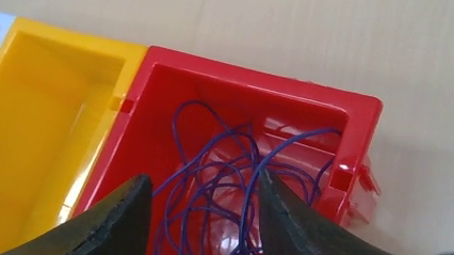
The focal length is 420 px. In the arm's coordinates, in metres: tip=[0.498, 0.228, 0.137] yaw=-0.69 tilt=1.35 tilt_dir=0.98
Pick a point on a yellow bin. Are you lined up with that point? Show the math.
Yellow bin: at (6, 182)
Spot straight below the gripper: (290, 235)
Gap right in the image ~ -0.187 m
Gap up in the image ~ 0.047 m
Image right, in the arm's axes = (cos(yaw), sin(yaw)) = (cos(-0.69), sin(-0.69)) = (0.771, -0.637)
Image up, in the arm's axes = (-sin(yaw), cos(yaw)) = (0.637, 0.771)
Move = gap right * image right + gap up * image up = -0.187 * (0.771, -0.637) + 0.047 * (0.637, 0.771) = (-0.114, 0.155) m
Goal = tip + move = (0.498, 0.228) + (-0.114, 0.155) = (0.384, 0.383) m
Length of the move = sqrt((-0.114)**2 + 0.155**2) = 0.192 m
Lined up (within 0.02 m)? 0.192 >= 0.02, so no
